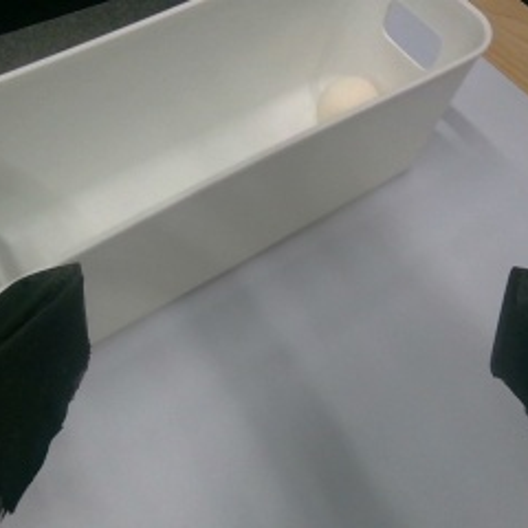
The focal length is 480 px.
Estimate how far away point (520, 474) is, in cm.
22.0
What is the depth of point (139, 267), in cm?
19.8
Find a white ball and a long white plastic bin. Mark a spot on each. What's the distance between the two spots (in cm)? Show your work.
White ball: pixel (350, 93), depth ~ 30.9 cm
Long white plastic bin: pixel (144, 157), depth ~ 28.4 cm
Difference in the image plane ~ 13.7 cm
Depth difference = 30.9 - 28.4 = 2.5 cm
Straight-line distance = sqrt(difference in the image plane**2 + depth difference**2) = sqrt(13.7**2 + 2.5**2) = 13.9 cm
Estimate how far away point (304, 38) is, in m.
0.282
